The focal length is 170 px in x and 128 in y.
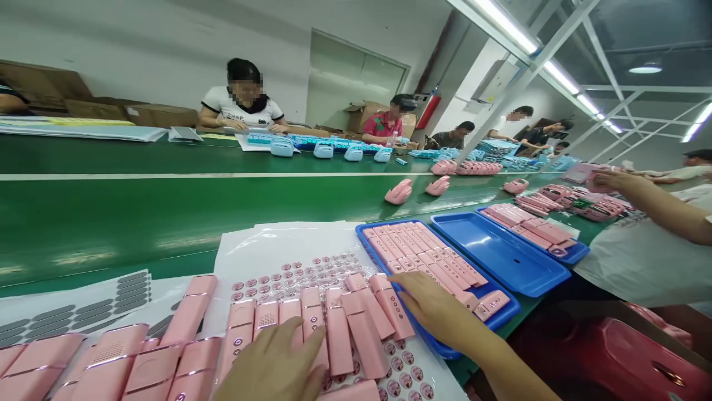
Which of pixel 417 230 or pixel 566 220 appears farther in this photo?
pixel 566 220

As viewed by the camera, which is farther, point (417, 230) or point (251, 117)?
point (251, 117)

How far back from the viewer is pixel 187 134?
881 millimetres

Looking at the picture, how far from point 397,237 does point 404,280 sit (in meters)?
0.208

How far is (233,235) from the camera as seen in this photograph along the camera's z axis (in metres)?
0.393

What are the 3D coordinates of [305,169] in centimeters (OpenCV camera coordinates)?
(-27.9, -28.8, 109.2)

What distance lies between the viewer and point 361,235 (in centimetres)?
43.3

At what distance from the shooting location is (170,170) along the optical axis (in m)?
0.828

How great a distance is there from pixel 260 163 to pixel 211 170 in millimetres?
238

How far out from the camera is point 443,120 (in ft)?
9.990

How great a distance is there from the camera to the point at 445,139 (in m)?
2.283

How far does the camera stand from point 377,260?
0.383 metres

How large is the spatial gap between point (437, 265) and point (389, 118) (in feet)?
5.736

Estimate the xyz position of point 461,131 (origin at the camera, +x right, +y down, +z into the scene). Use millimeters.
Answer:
(1387, -1172, 2133)

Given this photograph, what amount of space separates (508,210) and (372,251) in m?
0.717

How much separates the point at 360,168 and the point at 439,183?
0.599 metres

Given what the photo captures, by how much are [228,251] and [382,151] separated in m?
1.105

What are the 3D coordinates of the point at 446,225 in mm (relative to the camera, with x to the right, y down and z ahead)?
(372, 111, 659)

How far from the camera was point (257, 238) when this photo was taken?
1.289 ft

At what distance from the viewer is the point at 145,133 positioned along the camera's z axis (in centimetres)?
82.6
